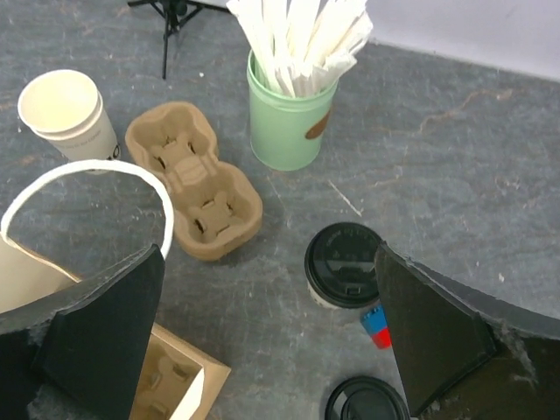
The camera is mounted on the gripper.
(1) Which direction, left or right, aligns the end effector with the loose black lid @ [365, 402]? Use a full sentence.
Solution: With respect to the fingers, the loose black lid @ [365, 402] is located on the right.
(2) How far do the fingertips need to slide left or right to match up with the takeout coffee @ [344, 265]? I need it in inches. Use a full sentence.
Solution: To be in line with the takeout coffee @ [344, 265], the fingertips should slide 2.9 inches right.
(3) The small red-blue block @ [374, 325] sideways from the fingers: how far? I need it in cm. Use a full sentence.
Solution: Measured left/right from the fingertips, the small red-blue block @ [374, 325] sits 12.0 centimeters right.
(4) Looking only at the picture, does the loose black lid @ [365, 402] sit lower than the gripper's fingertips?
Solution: Yes.
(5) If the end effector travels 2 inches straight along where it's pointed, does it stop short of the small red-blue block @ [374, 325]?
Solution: yes
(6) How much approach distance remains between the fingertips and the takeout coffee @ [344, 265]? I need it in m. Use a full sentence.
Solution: For the fingertips to be even with the takeout coffee @ [344, 265], the arm must advance 0.116 meters.
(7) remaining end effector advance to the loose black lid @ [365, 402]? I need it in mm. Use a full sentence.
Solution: The axial distance from the jaws to the loose black lid @ [365, 402] is 18 millimeters.
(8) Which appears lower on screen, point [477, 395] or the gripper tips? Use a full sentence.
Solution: In the image, point [477, 395] appears lower than the gripper tips.
